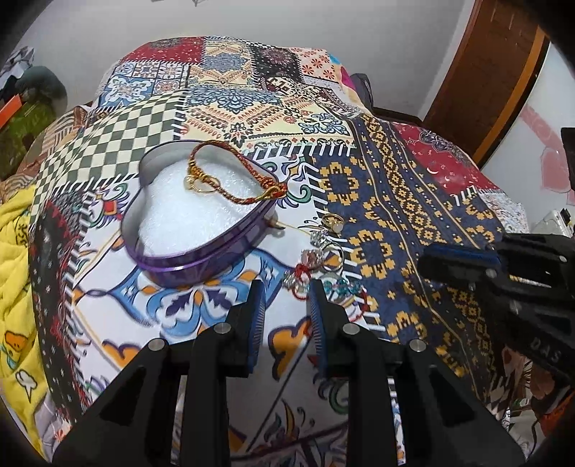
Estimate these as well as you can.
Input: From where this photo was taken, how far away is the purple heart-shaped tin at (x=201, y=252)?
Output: 4.0 inches
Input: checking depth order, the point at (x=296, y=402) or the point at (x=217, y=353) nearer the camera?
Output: the point at (x=217, y=353)
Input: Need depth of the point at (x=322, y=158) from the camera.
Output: 7.5 inches
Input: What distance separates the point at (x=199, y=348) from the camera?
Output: 2.5 inches
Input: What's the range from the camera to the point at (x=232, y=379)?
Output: 3.6 inches
